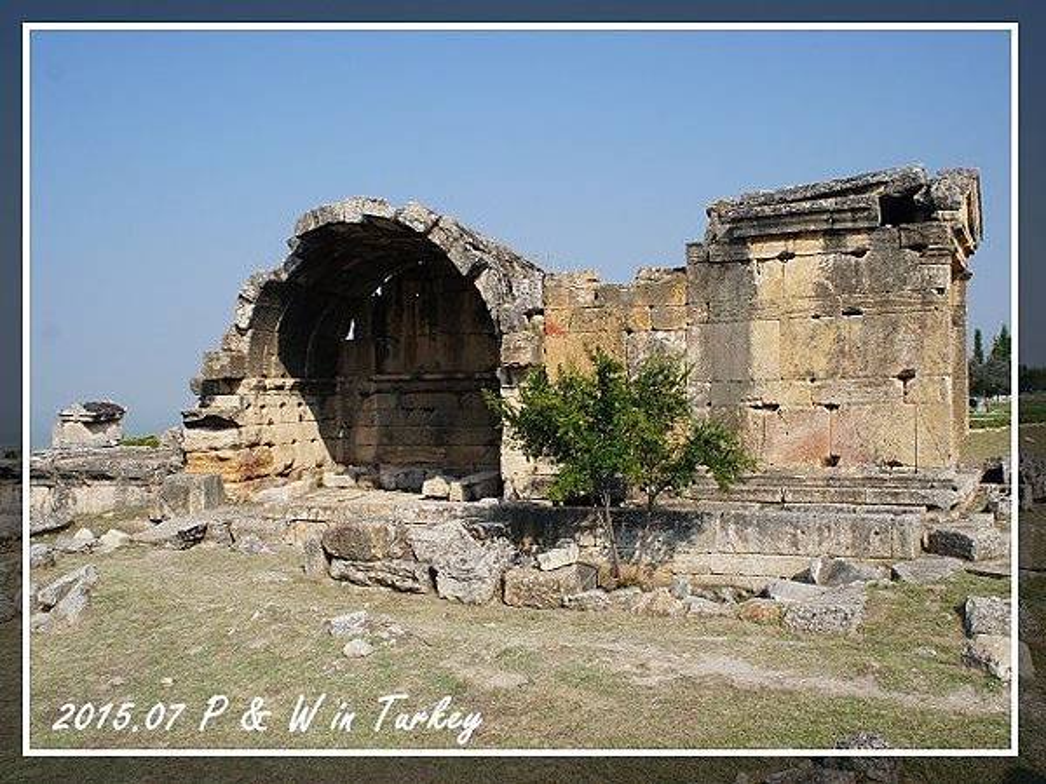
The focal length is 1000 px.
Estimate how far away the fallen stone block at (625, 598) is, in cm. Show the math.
Edges: (607, 595), (643, 595)
Physical size ≈ 32.4 cm
Size in the image = 643 - 607 = 36 px
Depth = focal length × physical size / size in the image = 1000 × 32.4 / 36 = 900.0 cm
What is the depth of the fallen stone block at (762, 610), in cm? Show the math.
Edges: (736, 613), (782, 613)
Physical size ≈ 39.4 cm
Size in the image = 782 - 736 = 46 px
Depth = focal length × physical size / size in the image = 1000 × 39.4 / 46 = 856.5 cm
